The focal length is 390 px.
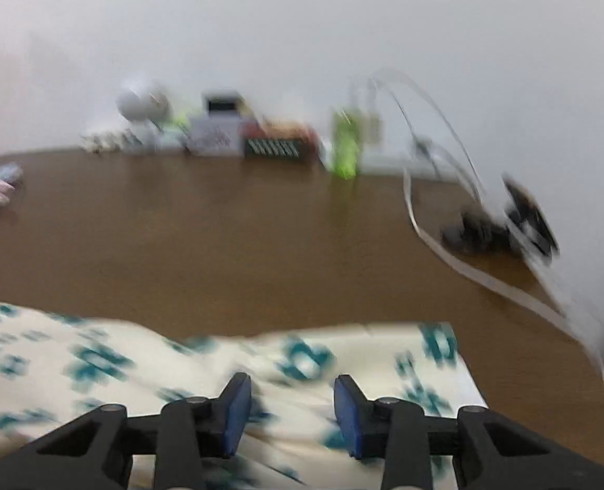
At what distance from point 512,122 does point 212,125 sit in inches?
20.42

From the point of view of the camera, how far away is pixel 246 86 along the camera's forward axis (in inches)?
25.24

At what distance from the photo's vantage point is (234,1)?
583 millimetres

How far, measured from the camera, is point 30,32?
0.614 metres

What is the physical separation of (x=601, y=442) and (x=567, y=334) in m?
0.122

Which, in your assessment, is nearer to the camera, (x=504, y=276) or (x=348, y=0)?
(x=504, y=276)

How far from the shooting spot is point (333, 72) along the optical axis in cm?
61.7

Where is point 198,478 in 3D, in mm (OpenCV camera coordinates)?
(-18, 40, 58)

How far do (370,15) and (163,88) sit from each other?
1.263 feet

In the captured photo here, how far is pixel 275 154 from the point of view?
0.624 metres

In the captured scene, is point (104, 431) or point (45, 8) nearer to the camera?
point (104, 431)

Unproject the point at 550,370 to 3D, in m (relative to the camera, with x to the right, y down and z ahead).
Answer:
(0.191, 0.090, 0.245)

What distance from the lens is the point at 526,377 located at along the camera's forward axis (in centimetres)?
24.1

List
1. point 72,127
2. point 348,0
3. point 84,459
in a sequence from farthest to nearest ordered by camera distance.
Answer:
point 72,127 → point 348,0 → point 84,459

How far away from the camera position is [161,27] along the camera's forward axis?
24.00 inches

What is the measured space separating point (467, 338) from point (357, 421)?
22.0 centimetres

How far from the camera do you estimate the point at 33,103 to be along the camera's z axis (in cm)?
68.0
